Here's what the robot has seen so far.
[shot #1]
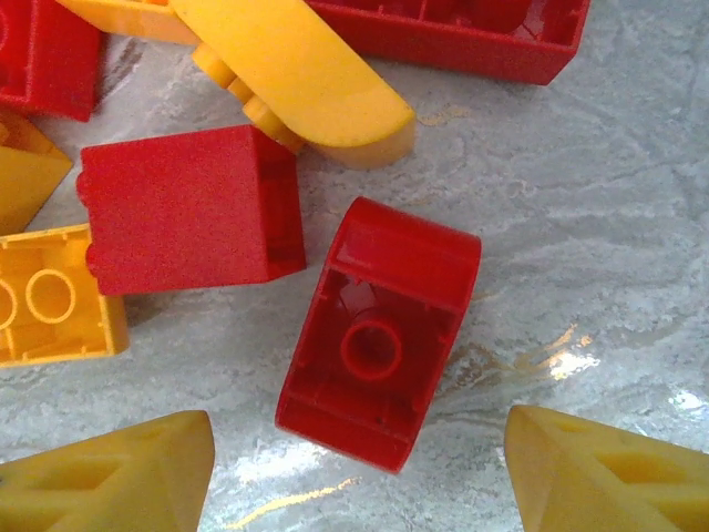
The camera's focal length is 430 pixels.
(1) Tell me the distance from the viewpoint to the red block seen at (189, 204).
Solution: around 8.7 cm
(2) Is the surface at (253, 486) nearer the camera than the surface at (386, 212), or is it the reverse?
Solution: the surface at (386, 212)
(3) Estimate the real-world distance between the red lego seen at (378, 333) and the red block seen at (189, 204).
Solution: around 5.1 cm
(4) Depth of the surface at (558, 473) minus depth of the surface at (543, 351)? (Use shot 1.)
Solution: around -4.0 cm
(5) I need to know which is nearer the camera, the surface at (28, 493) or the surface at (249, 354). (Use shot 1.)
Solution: the surface at (28, 493)
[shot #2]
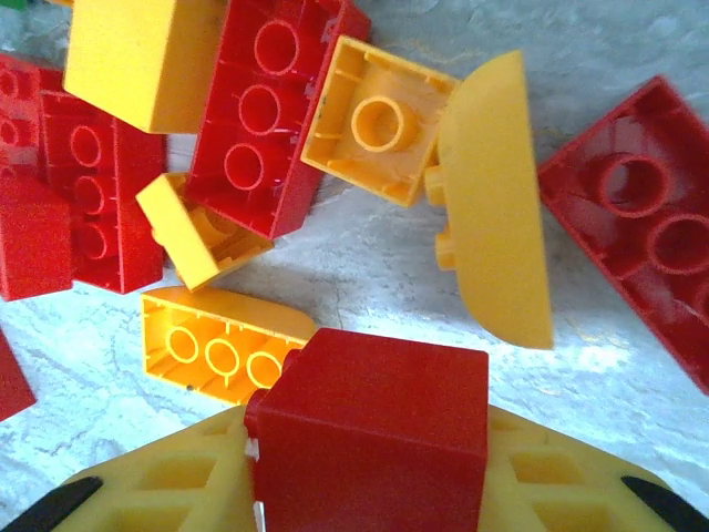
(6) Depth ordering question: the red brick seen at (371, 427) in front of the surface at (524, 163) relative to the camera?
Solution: yes
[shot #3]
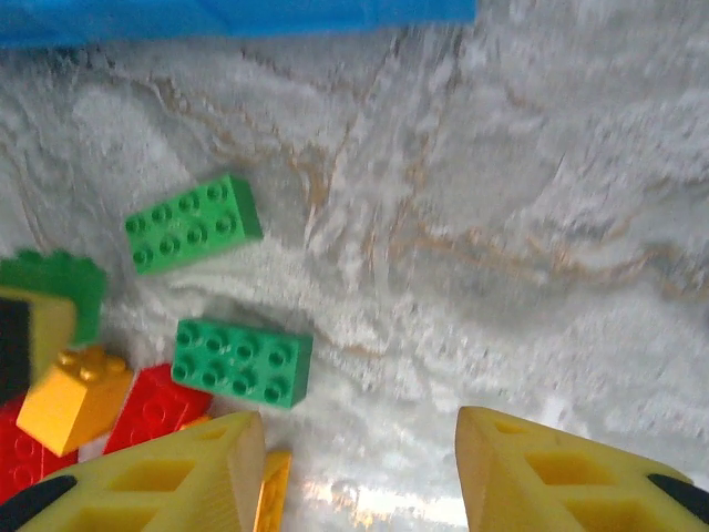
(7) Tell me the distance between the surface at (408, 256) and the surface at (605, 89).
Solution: around 10.9 cm
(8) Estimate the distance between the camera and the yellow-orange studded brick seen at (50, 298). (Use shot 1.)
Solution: around 10.6 cm
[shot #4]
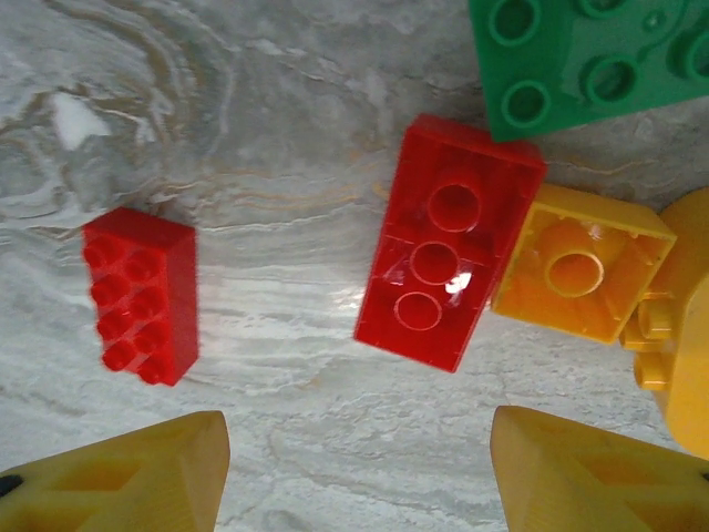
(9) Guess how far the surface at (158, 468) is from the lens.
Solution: around 6.6 cm
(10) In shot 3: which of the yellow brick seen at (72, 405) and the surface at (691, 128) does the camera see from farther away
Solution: the yellow brick seen at (72, 405)
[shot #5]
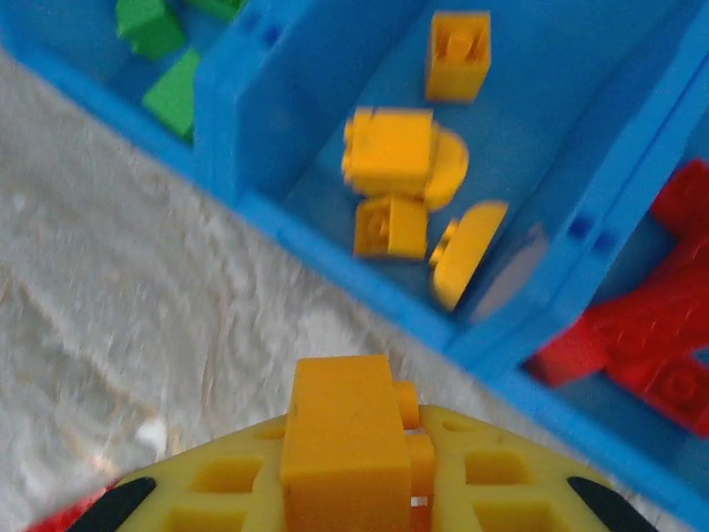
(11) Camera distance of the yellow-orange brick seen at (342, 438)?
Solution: around 7.0 cm
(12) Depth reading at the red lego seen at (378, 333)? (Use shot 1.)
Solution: around 10.4 cm
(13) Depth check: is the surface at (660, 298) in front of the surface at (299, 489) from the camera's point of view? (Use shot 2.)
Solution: no
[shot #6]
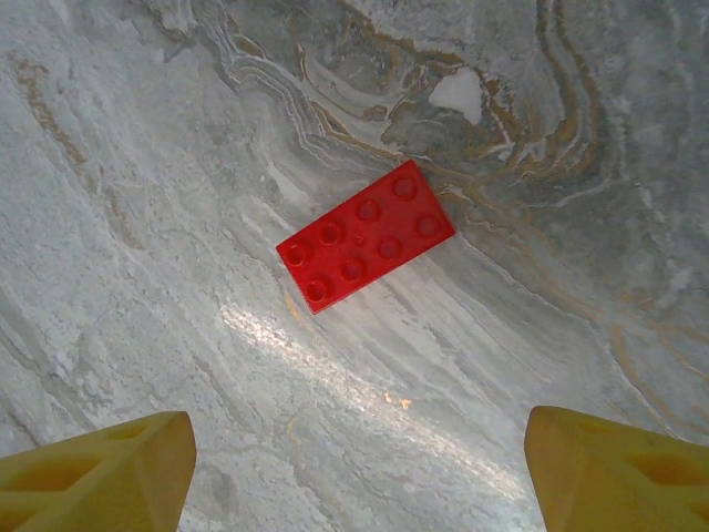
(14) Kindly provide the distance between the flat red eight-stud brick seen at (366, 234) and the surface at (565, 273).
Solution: around 7.7 cm
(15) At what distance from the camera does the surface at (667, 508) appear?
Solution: around 5.5 cm
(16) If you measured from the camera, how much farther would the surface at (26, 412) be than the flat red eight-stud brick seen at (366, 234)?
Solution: around 8.2 cm
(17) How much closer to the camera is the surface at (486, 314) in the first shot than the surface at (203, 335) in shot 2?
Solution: 3.7 cm
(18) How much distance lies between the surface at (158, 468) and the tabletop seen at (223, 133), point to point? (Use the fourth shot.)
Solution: around 10.0 cm
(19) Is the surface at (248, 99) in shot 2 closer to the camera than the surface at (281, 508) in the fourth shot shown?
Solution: yes
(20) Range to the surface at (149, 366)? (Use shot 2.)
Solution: around 15.3 cm
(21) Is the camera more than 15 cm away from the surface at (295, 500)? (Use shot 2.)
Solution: no
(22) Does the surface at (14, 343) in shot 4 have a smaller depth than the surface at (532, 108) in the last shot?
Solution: no
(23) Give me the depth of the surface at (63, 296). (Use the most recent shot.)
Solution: around 22.9 cm
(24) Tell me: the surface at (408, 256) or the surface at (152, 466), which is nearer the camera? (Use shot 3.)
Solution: the surface at (152, 466)
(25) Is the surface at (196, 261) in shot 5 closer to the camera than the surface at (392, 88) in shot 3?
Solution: no
